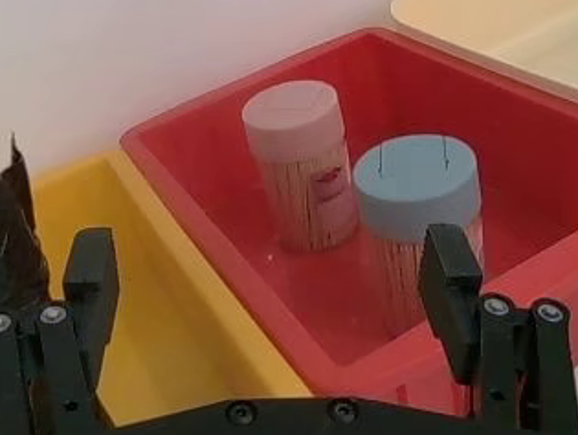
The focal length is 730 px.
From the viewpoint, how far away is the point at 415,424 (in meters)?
0.120

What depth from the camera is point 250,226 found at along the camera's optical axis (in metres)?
0.431

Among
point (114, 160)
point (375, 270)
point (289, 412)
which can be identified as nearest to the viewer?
point (289, 412)

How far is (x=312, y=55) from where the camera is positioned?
0.458 meters

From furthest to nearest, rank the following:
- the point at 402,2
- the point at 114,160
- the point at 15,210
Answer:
the point at 402,2
the point at 114,160
the point at 15,210

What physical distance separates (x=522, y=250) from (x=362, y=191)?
110 millimetres

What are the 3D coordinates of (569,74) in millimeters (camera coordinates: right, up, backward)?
(202, 103, -522)

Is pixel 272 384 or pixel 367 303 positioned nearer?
pixel 272 384

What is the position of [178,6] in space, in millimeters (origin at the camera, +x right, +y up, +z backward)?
(-69, 131, -442)

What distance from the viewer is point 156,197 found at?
1.143ft

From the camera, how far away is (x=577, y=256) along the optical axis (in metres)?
0.259

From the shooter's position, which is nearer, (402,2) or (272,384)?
(272,384)

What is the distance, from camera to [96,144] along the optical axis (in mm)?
446

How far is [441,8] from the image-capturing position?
511 millimetres

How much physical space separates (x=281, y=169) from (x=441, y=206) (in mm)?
108

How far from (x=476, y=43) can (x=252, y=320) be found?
350mm

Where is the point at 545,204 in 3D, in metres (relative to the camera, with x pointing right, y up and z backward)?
(0.128, 0.007, -0.365)

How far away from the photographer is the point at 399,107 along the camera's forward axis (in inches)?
18.15

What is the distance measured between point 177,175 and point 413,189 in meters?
0.186

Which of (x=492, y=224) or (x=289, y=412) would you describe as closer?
(x=289, y=412)

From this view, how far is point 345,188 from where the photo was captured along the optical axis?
0.386 m

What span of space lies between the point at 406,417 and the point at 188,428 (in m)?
0.036

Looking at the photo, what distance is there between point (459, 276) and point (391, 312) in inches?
6.38
